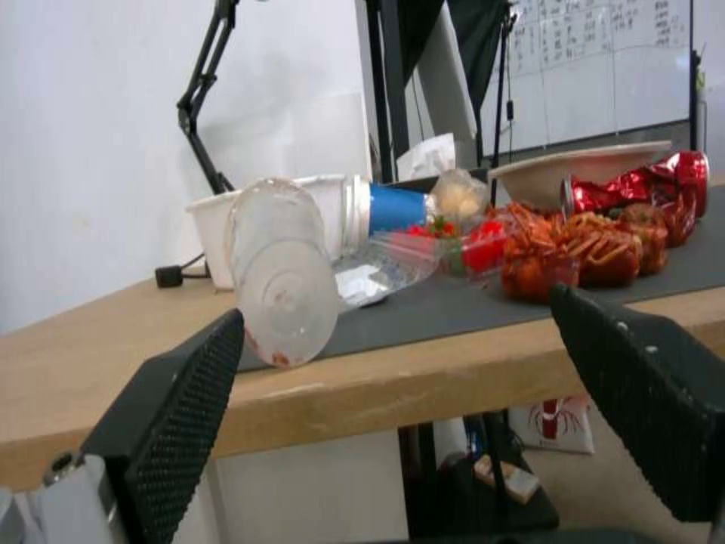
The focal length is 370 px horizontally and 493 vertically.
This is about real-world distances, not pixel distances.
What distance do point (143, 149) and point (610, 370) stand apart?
3.062 feet

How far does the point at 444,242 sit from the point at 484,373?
130 millimetres

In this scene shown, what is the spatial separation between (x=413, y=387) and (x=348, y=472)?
800 millimetres

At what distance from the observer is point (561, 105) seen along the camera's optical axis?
2504 millimetres

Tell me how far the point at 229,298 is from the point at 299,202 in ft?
0.67

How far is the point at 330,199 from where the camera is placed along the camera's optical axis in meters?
0.48

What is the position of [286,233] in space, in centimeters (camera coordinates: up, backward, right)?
(1.8, -20.6, -4.4)

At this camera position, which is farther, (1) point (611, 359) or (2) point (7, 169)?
(2) point (7, 169)

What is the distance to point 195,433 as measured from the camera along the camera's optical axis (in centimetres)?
8.8

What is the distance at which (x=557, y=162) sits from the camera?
17.28 inches

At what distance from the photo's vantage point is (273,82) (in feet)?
2.60

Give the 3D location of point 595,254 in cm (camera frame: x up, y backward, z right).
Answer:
(1.1, -23.8, 14.9)

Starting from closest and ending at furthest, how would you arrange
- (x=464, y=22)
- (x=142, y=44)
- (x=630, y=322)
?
(x=630, y=322)
(x=142, y=44)
(x=464, y=22)

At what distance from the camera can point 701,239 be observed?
304 millimetres

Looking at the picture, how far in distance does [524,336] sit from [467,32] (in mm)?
1320

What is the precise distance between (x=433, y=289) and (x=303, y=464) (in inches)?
28.23

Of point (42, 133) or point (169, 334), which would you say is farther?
point (42, 133)

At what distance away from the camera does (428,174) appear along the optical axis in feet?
2.49

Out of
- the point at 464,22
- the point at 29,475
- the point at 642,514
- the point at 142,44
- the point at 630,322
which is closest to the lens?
the point at 630,322

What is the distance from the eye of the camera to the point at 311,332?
0.21 metres

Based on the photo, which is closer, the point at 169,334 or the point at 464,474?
the point at 169,334

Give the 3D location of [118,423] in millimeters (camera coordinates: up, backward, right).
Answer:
(-22, -74, -50)

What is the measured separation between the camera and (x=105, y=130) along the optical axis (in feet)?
2.62
